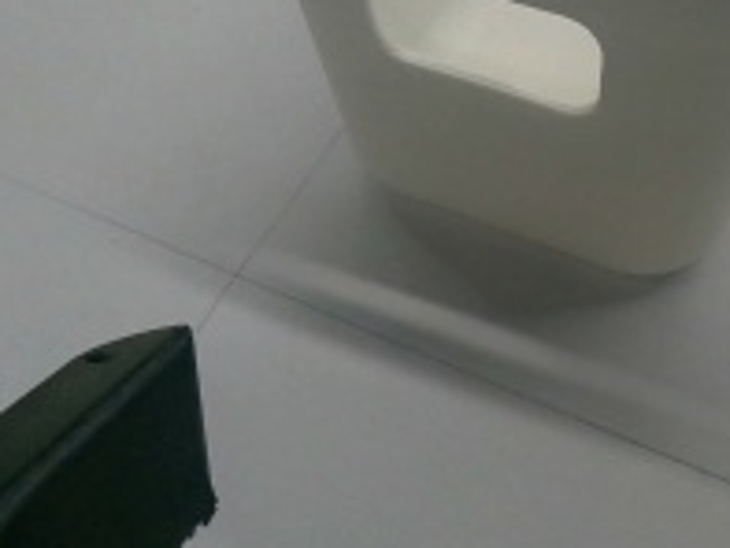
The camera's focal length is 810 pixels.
Comparing how far the white bin at x=561, y=49 and point x=339, y=83 are from the camera, the farther is the white bin at x=561, y=49.
The camera is separated from point x=101, y=120 by 228 mm.
The camera is separated from point x=220, y=179 by 210 mm.
Along the camera's viewing axis, point x=216, y=379 is 181 mm out.
The range from the camera to point x=250, y=246 is 198 mm.
Judging by eye, point x=390, y=261 is 189 mm from the camera.
